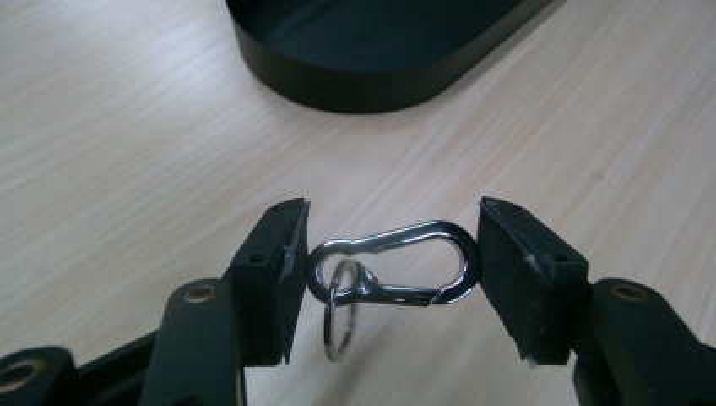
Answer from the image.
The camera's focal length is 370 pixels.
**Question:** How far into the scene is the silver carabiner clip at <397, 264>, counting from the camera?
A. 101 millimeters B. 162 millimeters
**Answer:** B

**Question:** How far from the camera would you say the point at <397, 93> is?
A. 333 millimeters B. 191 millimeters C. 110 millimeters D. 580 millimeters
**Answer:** B

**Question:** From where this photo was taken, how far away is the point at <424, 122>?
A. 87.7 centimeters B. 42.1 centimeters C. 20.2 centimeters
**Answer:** C

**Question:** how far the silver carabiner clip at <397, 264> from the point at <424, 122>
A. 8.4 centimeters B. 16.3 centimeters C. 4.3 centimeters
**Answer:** A

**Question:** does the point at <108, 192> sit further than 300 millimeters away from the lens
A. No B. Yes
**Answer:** A

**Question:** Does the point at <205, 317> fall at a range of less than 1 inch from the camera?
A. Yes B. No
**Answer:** B

